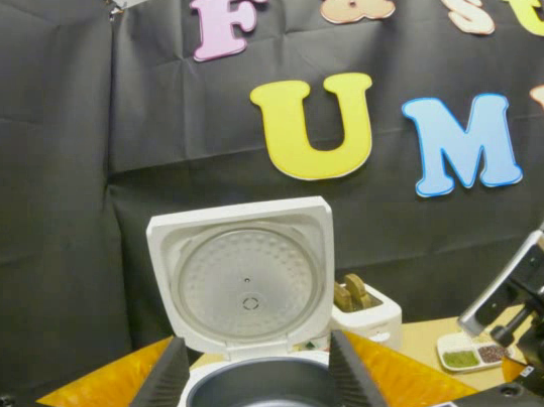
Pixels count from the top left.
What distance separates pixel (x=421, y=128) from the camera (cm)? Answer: Approximately 85.2 cm
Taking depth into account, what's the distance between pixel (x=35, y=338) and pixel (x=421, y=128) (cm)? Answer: Approximately 128.9 cm
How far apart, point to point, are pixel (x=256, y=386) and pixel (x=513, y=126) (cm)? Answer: Approximately 106.5 cm
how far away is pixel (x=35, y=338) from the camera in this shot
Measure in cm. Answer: Approximately 62.9 cm
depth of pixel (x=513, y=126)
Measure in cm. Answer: Approximately 79.2 cm
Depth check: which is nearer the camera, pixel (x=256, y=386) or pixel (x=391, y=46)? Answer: Pixel (x=256, y=386)
